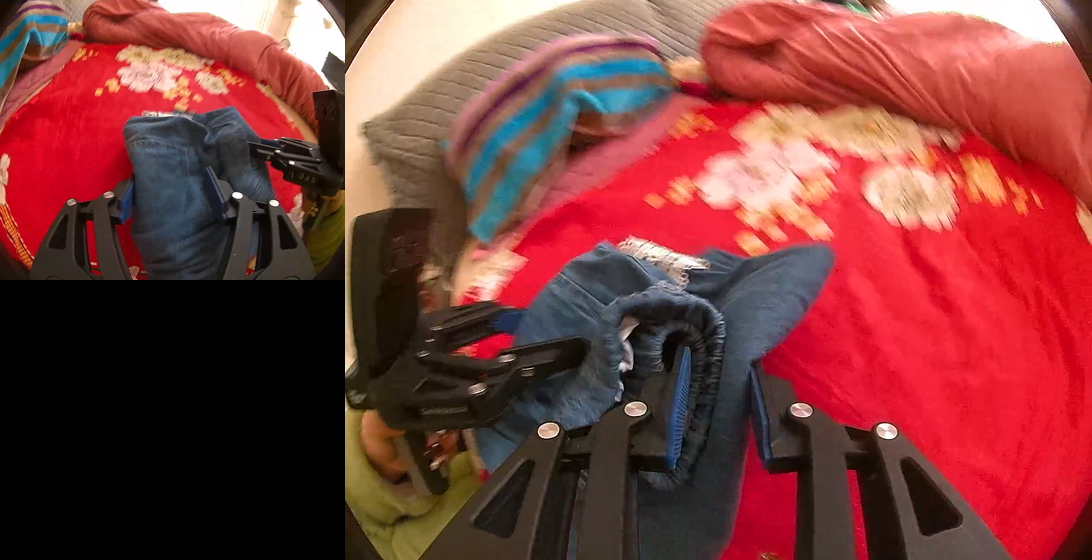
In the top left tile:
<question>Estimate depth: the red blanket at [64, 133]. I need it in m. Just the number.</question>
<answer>0.158</answer>
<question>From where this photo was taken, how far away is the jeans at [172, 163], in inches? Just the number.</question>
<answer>4.7</answer>
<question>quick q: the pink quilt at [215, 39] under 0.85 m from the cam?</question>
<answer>yes</answer>
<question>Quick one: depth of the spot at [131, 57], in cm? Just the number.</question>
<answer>35.3</answer>
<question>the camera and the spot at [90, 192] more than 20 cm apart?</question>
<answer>no</answer>
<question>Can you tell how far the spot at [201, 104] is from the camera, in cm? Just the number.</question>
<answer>26.7</answer>
